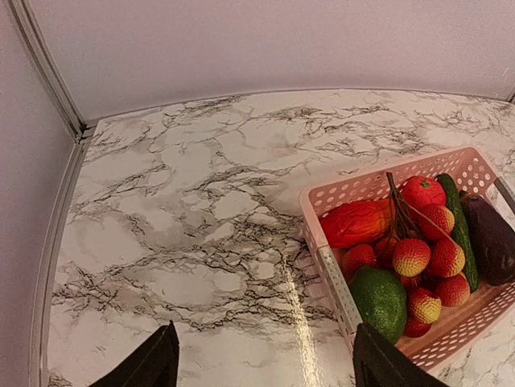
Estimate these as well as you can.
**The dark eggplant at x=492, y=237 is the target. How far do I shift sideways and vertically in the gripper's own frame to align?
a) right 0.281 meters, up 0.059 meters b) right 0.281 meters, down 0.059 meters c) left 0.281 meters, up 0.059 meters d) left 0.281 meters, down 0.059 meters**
b

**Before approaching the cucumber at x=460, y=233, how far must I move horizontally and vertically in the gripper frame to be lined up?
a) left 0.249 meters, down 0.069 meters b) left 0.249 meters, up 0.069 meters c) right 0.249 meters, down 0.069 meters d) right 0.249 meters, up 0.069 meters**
c

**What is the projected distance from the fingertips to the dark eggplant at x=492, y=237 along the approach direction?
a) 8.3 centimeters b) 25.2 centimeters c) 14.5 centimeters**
c

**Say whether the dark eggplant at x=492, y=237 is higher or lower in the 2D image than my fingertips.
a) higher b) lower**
a

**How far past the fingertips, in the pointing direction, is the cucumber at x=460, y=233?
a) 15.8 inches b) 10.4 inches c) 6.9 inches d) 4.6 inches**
c

